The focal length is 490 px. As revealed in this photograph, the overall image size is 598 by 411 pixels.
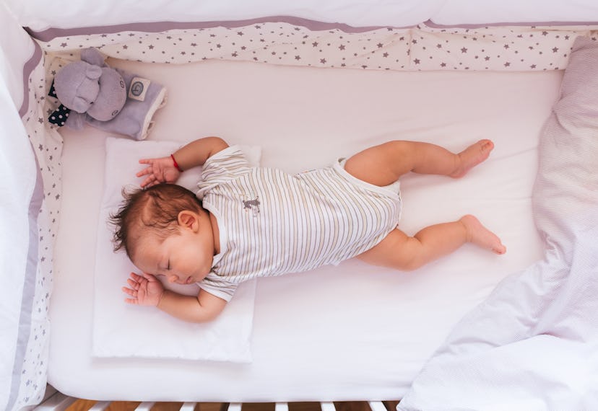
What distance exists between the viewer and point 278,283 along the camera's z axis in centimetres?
122

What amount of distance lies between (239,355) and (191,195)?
39 cm

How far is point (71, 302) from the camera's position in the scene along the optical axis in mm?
1179

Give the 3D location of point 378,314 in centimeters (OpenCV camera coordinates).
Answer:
(20, 27, 121)

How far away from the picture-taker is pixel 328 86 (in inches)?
49.2

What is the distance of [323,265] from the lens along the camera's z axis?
122 centimetres

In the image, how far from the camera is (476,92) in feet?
4.13

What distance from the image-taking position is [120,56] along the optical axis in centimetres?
118

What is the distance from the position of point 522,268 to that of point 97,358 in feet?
3.51

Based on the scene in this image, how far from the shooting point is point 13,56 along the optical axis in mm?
915

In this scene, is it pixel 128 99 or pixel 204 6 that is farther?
pixel 128 99

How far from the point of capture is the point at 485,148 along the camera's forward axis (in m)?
1.21

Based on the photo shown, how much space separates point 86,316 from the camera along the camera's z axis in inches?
46.4

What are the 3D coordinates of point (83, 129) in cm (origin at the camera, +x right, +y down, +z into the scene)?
(-53, -19, 121)

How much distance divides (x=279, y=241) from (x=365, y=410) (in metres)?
0.65

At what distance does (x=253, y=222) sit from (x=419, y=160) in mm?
430

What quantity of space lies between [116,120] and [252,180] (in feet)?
1.20

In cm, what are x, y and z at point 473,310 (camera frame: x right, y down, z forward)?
(43, 26, 121)

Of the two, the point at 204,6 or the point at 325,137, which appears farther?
the point at 325,137

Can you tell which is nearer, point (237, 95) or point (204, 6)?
point (204, 6)

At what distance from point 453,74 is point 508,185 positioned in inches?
12.5
